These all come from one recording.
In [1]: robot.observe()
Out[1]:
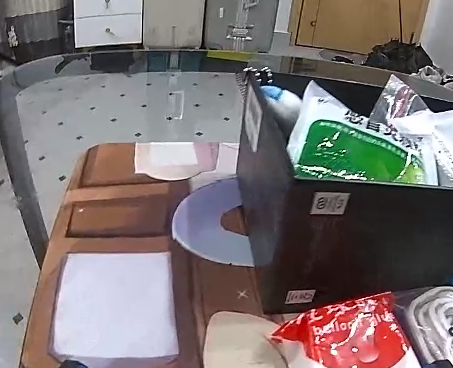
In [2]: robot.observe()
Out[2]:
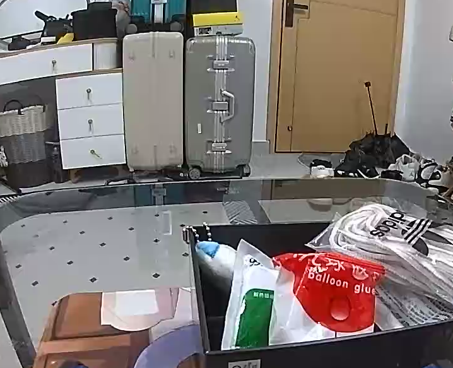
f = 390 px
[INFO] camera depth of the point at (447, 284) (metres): 0.171
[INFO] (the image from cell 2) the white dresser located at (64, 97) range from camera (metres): 1.820
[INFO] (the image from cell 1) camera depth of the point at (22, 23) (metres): 1.730
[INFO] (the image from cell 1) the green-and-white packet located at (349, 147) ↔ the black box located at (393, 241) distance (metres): 0.052
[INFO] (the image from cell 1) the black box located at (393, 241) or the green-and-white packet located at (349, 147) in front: black box
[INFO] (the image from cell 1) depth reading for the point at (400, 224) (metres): 0.144
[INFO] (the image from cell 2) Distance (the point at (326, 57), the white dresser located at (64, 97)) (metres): 1.628
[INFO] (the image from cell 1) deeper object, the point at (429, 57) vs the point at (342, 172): point at (429, 57)
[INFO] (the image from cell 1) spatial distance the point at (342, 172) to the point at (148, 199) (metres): 0.120
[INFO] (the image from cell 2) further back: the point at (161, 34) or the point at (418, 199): point at (161, 34)
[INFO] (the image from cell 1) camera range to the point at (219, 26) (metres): 1.826
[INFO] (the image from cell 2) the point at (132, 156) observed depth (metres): 1.975
